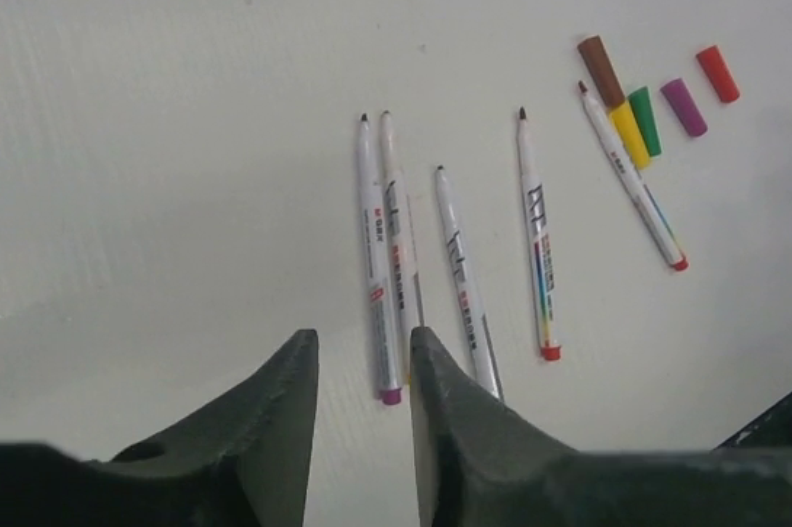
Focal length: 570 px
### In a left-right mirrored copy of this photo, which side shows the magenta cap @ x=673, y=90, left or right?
Left

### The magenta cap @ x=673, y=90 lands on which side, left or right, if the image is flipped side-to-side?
Left

